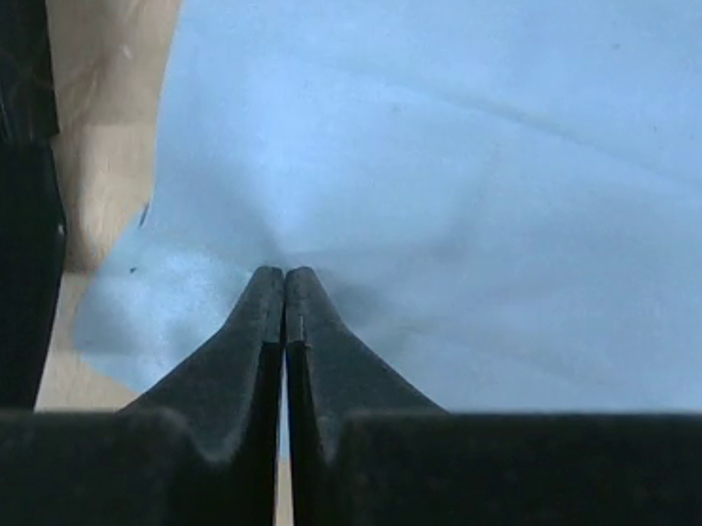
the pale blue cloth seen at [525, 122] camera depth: 147 mm
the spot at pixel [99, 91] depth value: 138 mm
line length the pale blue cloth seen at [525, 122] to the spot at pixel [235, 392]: 89 mm
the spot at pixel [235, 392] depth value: 86 mm
